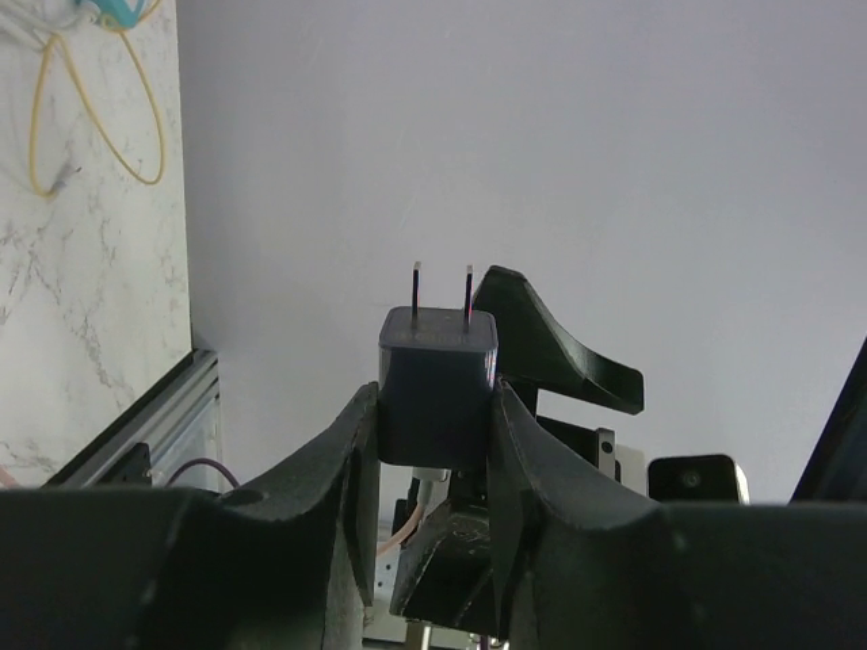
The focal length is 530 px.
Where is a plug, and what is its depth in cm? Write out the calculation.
Pixel: (438, 352)
Edges: (381, 364), (494, 370)
Apparent size = √((494 - 381)² + (370 - 364)²) = 113 px
Real size ≈ 2.7 cm
Depth = focal length × real size / apparent size = 530 × 2.7 / 113 = 12.7 cm
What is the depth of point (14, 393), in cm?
40.3
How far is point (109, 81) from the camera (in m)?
0.462
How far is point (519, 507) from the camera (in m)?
0.070
